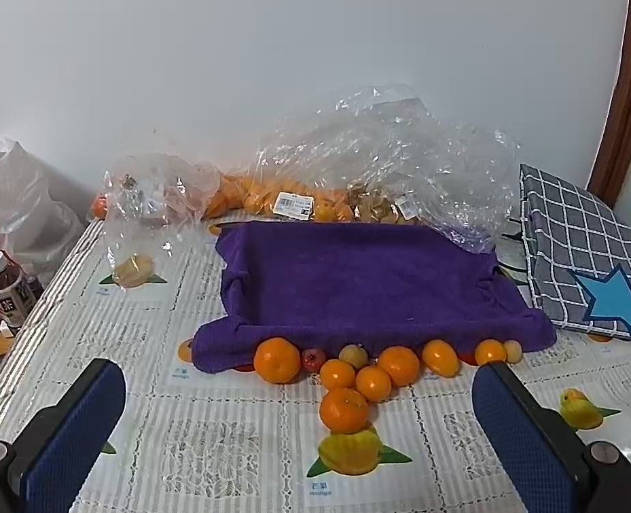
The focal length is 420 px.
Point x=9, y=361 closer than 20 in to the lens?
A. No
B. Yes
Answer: B
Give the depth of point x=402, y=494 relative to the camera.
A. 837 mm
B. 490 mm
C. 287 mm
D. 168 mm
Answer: C
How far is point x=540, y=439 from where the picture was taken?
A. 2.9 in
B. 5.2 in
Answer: A
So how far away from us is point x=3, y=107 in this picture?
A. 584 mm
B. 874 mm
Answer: A
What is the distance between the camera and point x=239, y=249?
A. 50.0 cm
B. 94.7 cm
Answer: A
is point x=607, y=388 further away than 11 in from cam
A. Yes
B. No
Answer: A
